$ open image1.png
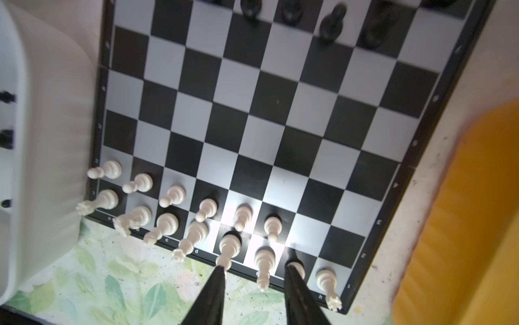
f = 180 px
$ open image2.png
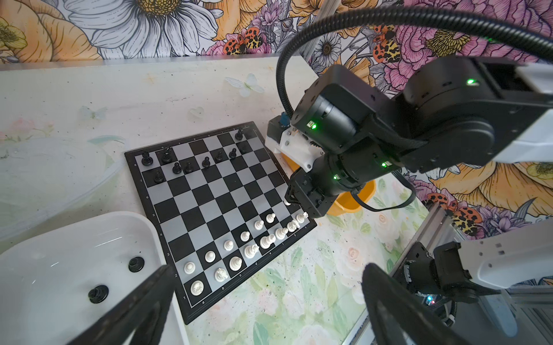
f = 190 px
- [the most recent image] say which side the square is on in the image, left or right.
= left
